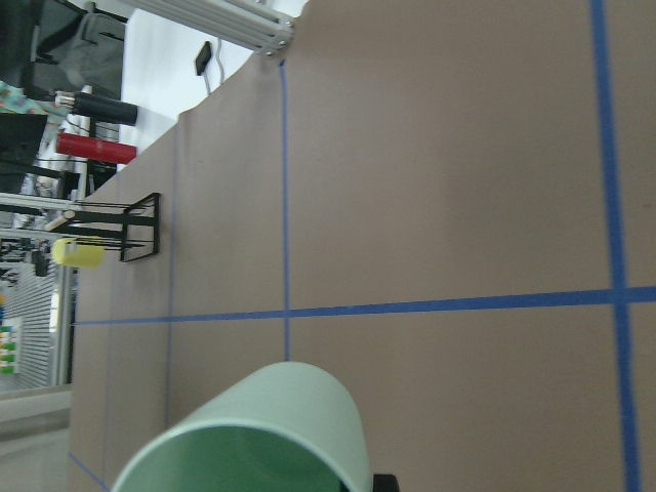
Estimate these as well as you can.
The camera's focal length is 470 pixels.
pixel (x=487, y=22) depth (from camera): 41.0 centimeters
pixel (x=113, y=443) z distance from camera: 113.7 centimeters
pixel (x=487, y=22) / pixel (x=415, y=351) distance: 30.2 centimeters
